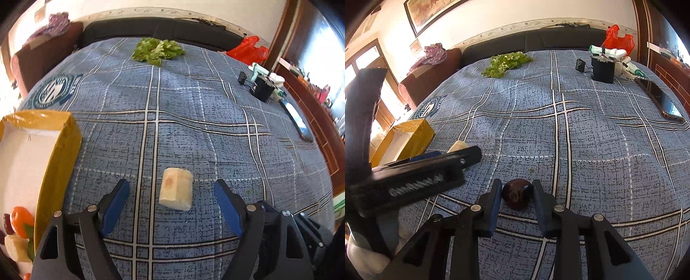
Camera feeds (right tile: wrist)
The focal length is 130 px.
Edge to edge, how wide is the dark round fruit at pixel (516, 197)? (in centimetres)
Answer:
2.7 centimetres.
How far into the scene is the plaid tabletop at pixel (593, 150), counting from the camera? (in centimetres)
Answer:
13.2 centimetres.
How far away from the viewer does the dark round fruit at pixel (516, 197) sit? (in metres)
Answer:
0.108 metres.
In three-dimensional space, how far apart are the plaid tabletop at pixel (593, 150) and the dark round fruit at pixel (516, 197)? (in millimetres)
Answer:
99 millimetres.
